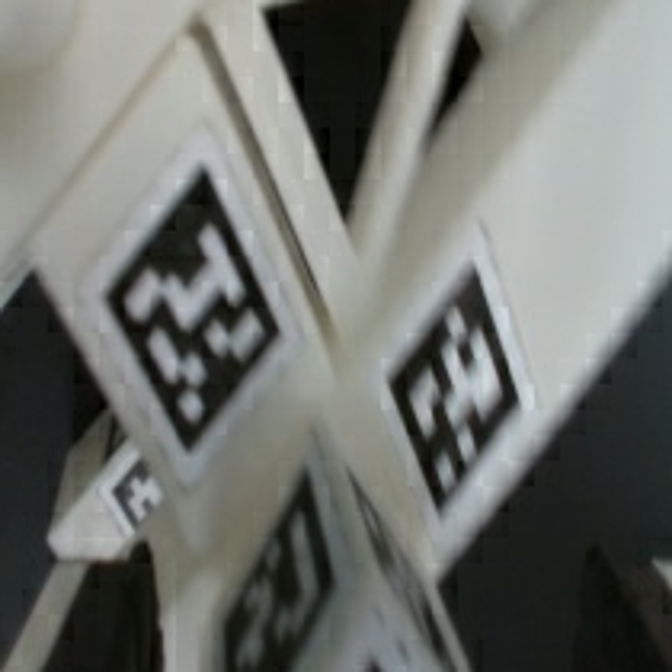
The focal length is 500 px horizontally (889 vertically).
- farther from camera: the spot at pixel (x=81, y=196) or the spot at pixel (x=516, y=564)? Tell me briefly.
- The spot at pixel (x=516, y=564), I'd say.
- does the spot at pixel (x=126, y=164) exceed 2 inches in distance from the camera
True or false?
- True.
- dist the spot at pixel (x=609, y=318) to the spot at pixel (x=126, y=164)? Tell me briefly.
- I'd say 3.5 inches.
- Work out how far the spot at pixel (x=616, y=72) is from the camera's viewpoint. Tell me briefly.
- Close to 3.6 inches.
